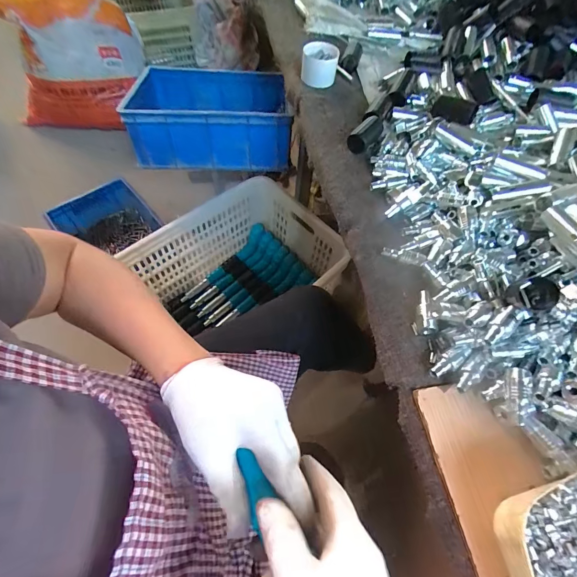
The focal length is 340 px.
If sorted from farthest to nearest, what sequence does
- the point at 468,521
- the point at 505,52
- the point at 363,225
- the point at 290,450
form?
the point at 505,52 → the point at 363,225 → the point at 468,521 → the point at 290,450

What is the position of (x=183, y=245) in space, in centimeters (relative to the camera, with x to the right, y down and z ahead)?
(-27.7, -11.3, 88.2)

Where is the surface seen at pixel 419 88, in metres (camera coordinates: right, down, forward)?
(0.237, -0.361, 0.606)

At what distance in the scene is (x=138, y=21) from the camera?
52.67 inches

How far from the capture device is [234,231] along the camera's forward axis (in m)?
0.999

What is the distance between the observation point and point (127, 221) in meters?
1.149

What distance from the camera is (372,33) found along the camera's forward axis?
0.724 meters

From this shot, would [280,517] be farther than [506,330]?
No

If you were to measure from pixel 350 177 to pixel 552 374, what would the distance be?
35.9 cm

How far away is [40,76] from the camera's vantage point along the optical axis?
126.8cm

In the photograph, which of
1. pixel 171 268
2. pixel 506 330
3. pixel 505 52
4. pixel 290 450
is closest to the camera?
pixel 290 450

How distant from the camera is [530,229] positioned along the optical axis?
0.425m

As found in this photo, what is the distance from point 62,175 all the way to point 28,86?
33.7 cm

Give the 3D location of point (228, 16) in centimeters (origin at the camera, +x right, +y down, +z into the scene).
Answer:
(-26.6, -120.7, 148.7)

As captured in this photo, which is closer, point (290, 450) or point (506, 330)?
point (290, 450)

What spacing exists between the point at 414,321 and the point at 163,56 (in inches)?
67.10

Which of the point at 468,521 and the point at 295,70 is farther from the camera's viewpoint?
the point at 295,70

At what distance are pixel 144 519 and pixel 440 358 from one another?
30.7 cm

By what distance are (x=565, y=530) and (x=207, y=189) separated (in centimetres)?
134.4

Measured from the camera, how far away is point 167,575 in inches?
8.55

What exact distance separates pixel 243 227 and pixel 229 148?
25.4 centimetres

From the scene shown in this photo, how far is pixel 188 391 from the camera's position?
0.892ft

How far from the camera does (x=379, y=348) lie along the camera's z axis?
40.3 cm
